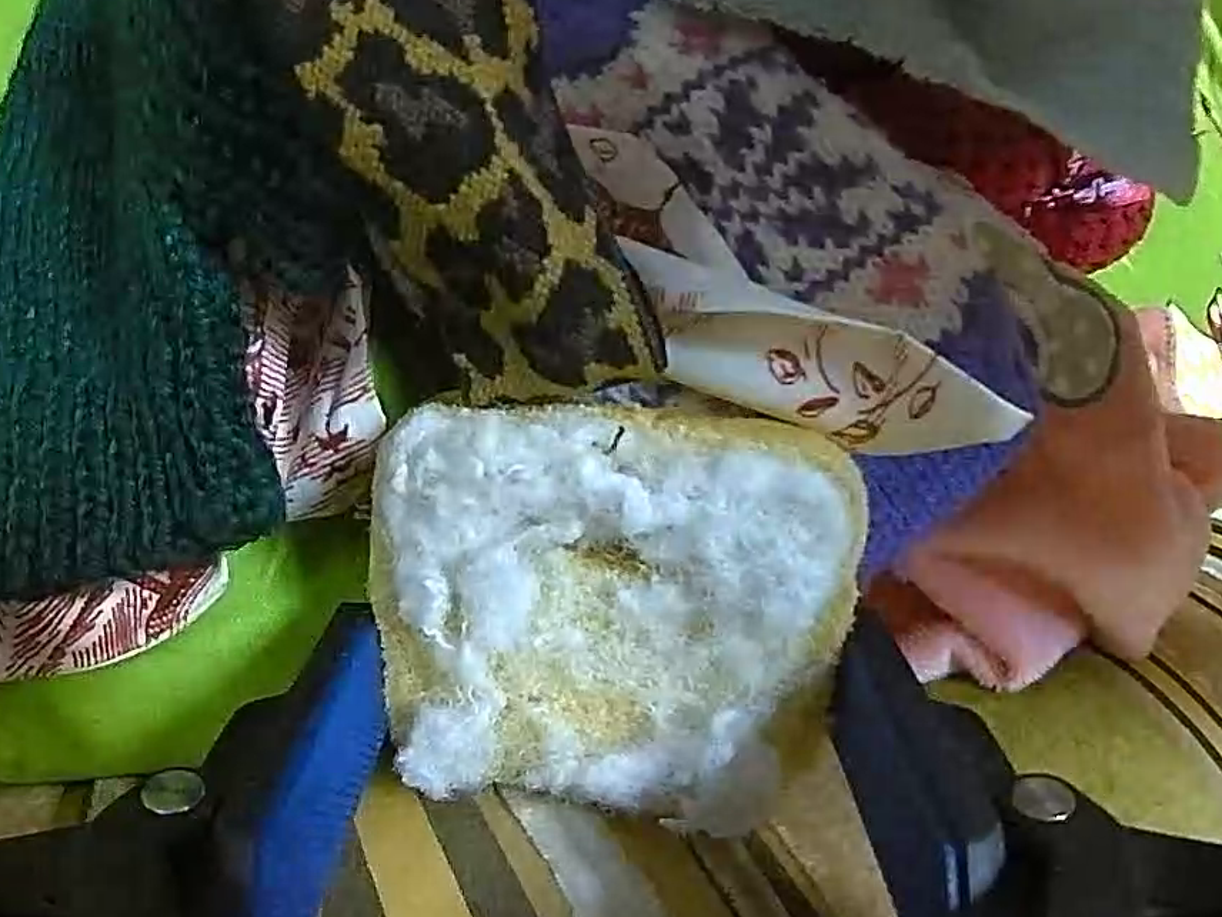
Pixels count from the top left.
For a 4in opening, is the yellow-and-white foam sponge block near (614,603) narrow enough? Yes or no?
yes

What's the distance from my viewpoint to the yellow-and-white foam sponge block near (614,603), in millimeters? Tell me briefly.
The camera is separated from the yellow-and-white foam sponge block near (614,603) by 105mm.

